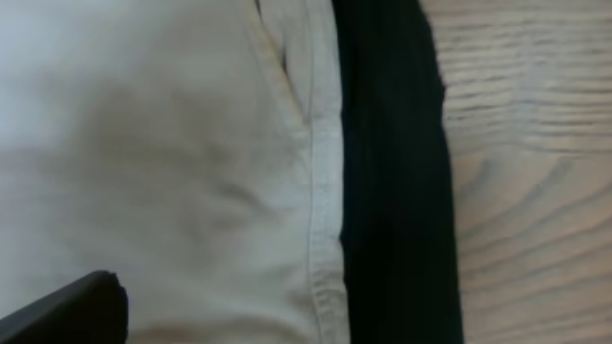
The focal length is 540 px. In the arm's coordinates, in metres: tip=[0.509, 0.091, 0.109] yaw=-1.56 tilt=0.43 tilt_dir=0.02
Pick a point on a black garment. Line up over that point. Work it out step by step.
Black garment: pixel (398, 232)
Going straight down, the gripper lands at: (381, 195)
Gap right in the picture ≈ 0.007 m
Gap up in the picture ≈ -0.014 m
Picture right, in the arm's axes = (cos(yaw), sin(yaw)) = (cos(-1.56), sin(-1.56)) = (0.011, -1.000)
Picture up, in the arm's axes = (-sin(yaw), cos(yaw)) = (1.000, 0.011)
Move = gap right · picture right + gap up · picture up = 0.007 · (0.011, -1.000) + (-0.014) · (1.000, 0.011) = (-0.014, -0.007) m
Target = tip + move = (0.509, 0.091) + (-0.014, -0.007) = (0.495, 0.084) m
Distance to move = √((-0.014)² + (-0.007)²) = 0.016 m
Lined up to begin with (within 0.02 m)? 0.016 < 0.02, so yes
